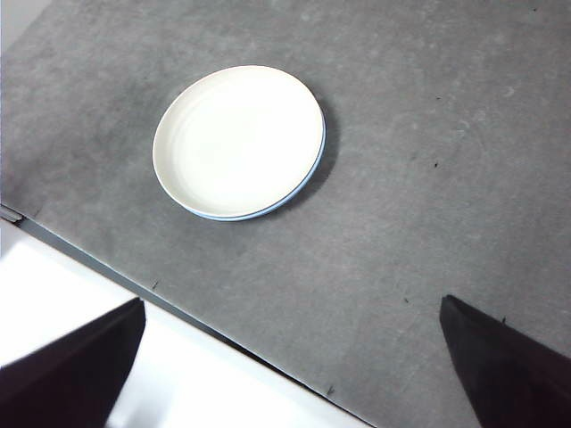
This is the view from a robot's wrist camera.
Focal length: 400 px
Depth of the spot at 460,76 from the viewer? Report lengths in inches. 18.4 in
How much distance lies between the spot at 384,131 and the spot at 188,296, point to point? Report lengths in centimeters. 28.5 cm
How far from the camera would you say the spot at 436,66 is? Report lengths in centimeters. 48.1 cm
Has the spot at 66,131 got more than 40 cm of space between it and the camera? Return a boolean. true
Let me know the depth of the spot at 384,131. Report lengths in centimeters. 46.0 cm
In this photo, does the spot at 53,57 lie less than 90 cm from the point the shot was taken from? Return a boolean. true
